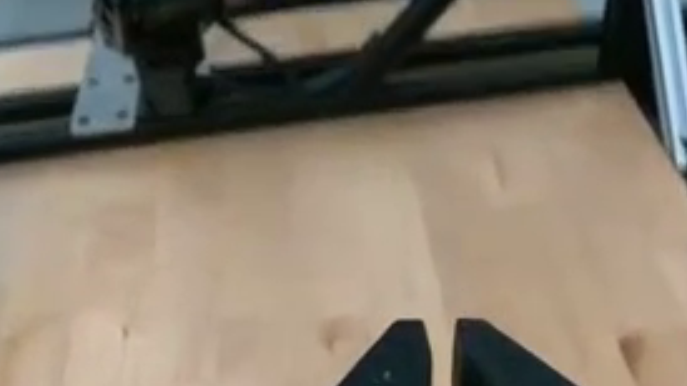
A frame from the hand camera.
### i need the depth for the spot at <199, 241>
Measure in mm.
561 millimetres.

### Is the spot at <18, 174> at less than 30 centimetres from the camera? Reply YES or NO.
NO.

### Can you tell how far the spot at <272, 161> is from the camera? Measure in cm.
61.9 centimetres.

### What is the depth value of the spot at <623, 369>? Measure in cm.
45.1 centimetres.

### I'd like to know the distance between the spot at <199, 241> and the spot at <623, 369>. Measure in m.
0.287 metres.

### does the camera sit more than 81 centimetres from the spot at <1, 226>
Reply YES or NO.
NO.

